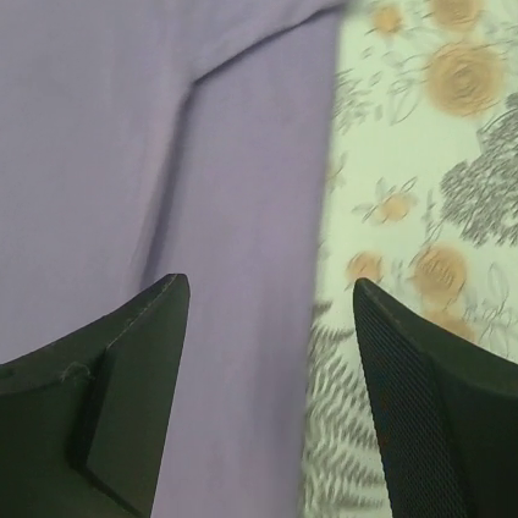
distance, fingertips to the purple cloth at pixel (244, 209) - 4.8 inches
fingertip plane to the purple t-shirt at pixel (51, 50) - 7.1 inches
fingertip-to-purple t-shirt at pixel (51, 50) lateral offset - left 5.1 inches
